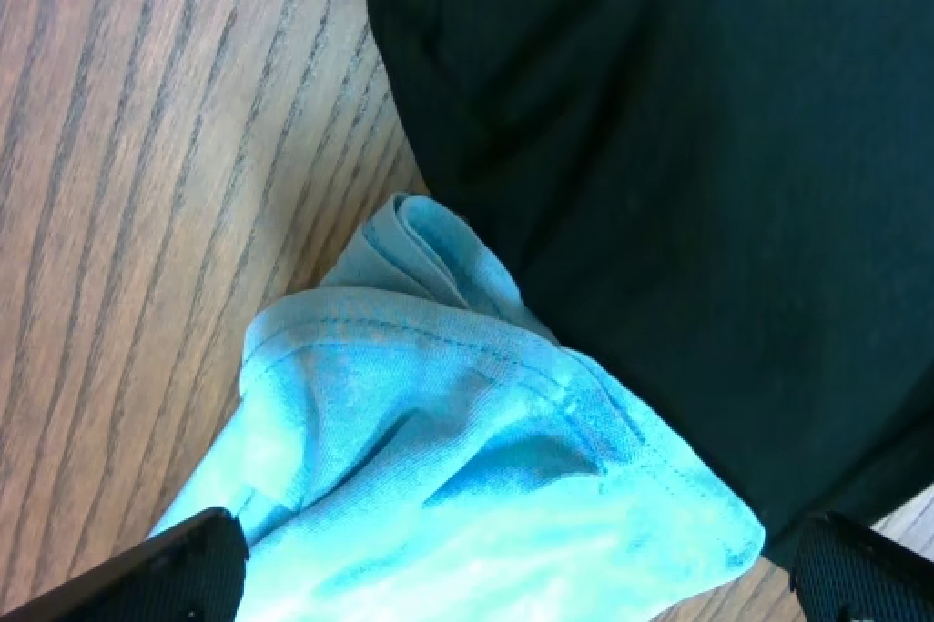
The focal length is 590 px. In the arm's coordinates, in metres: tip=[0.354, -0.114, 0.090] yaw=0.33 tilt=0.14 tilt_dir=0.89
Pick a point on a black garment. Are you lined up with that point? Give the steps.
Black garment: at (776, 188)
Spot straight below the gripper: (489, 367)
Gap right in the picture ≈ 0.087 m
Gap up in the picture ≈ 0.044 m
Picture right, in the arm's axes = (cos(yaw), sin(yaw)) = (cos(0.33), sin(0.33)) = (0.946, 0.324)
Picture up, in the arm's axes = (-sin(yaw), cos(yaw)) = (-0.324, 0.946)
Move = gap right × picture right + gap up × picture up = 0.087 × (0.946, 0.324) + 0.044 × (-0.324, 0.946) = (0.068, 0.070) m
New position = tip + move = (0.354, -0.114) + (0.068, 0.070) = (0.422, -0.044) m
Length of the move = √(0.068² + 0.070²) = 0.098 m
Lined up (within 0.02 m)? 0.098 ≥ 0.02, so no
